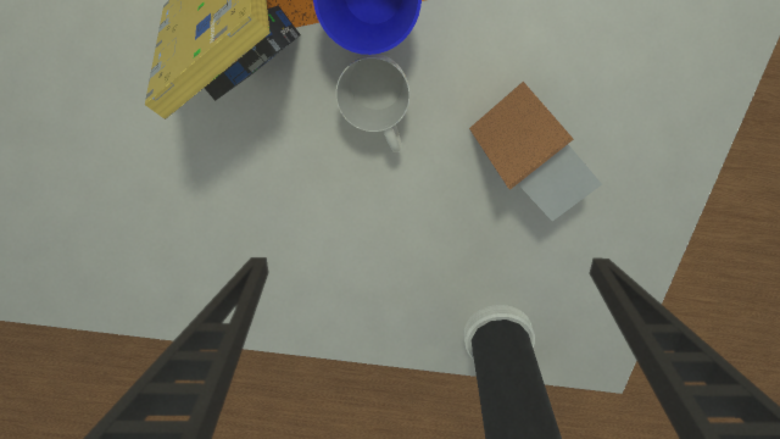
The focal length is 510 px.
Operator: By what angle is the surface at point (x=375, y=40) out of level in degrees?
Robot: 80
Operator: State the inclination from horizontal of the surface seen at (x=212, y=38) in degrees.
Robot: 64
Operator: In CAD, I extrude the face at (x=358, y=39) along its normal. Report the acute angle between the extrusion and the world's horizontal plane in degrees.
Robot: 9
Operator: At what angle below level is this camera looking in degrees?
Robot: 63
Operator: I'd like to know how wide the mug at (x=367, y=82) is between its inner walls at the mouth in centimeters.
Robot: 7
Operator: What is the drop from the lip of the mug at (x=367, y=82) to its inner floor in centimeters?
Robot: 6
